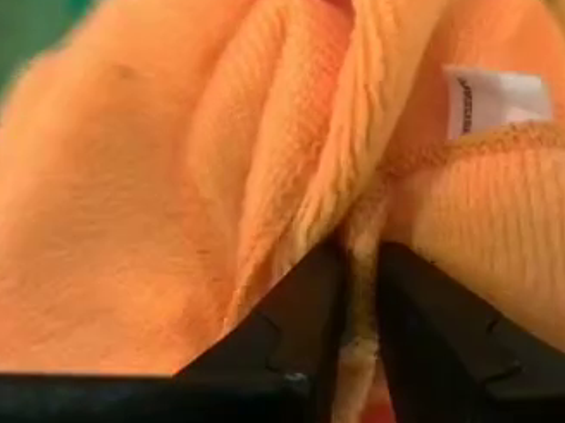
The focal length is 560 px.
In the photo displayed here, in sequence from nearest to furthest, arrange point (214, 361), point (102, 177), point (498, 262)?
point (214, 361)
point (498, 262)
point (102, 177)

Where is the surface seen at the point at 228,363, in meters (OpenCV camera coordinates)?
(-0.006, 0.017, 0.064)

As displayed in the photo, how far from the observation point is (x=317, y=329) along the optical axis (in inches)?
2.84

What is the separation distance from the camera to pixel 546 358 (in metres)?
0.064

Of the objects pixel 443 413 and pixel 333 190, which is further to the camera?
pixel 333 190

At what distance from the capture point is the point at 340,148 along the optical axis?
95mm

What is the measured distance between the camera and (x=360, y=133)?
0.308 feet

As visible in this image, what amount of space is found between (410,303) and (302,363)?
0.026 m

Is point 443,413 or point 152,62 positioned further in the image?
point 152,62

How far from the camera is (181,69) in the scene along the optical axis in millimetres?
118

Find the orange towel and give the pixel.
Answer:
(260,122)

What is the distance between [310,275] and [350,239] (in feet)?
0.039

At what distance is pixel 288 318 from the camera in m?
0.076

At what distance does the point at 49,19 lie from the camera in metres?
0.190

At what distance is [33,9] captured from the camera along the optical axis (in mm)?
191

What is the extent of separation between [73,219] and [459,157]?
7.7 centimetres

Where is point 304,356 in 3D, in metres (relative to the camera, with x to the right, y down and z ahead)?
(0.003, 0.017, 0.066)

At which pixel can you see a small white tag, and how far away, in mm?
(498, 102), 99 mm

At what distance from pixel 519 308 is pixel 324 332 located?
37 millimetres
